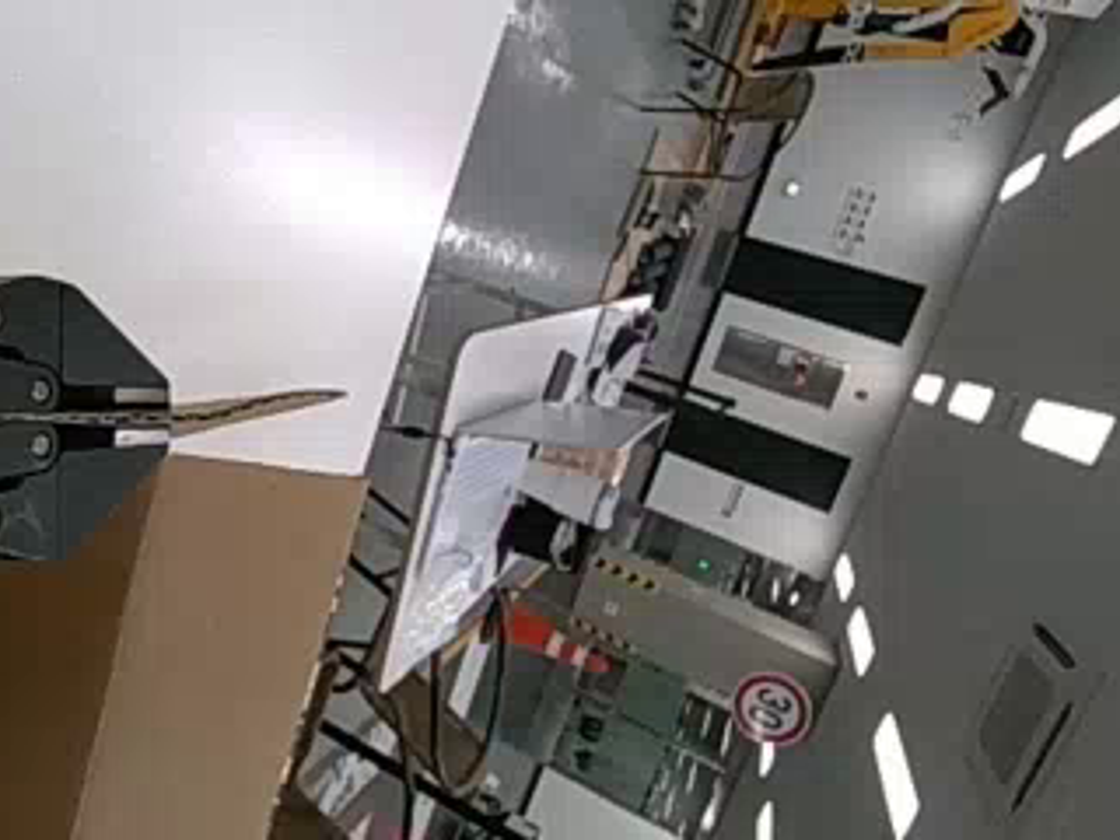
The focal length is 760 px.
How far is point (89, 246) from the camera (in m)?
0.315
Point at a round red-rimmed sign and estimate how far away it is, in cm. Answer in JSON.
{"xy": [775, 705], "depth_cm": 447.2}
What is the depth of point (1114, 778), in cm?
275.2
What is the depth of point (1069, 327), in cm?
494.1
